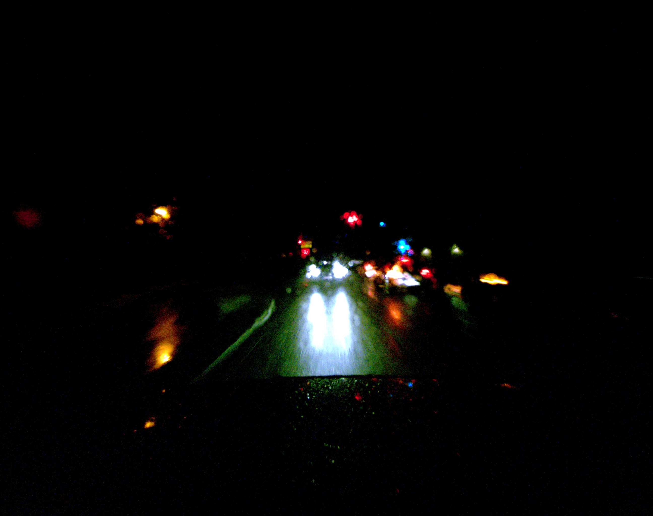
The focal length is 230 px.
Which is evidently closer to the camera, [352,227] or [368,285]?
[368,285]

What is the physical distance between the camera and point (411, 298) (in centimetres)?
899

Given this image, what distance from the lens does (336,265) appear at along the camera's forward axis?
14.3 meters

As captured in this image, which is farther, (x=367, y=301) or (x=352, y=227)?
(x=352, y=227)

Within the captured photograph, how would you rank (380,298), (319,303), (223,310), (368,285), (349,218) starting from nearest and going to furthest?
1. (223,310)
2. (319,303)
3. (380,298)
4. (368,285)
5. (349,218)

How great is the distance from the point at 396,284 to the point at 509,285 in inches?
234

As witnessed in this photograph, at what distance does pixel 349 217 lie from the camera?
26535 mm

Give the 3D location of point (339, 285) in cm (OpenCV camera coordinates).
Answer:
(73, 154, 1429)

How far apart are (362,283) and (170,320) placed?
10.8 meters

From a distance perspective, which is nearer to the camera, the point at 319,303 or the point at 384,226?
the point at 319,303

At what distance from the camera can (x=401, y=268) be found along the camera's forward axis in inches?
363

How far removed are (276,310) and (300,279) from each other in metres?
11.4

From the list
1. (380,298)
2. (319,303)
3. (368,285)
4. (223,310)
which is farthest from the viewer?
(368,285)

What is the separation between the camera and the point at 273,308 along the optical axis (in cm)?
815

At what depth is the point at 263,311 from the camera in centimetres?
712

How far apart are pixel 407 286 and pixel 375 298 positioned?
4.37 ft

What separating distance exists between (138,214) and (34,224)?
60.2m

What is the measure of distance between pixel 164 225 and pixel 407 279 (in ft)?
282

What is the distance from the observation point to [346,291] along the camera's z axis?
11.6m

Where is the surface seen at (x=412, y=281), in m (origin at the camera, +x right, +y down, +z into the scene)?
(3.35, 0.84, 9.09)

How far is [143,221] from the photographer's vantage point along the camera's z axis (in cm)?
7118

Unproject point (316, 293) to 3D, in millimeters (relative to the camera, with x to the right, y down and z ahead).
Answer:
(-577, 1620, 11352)

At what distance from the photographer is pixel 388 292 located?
9.59 meters
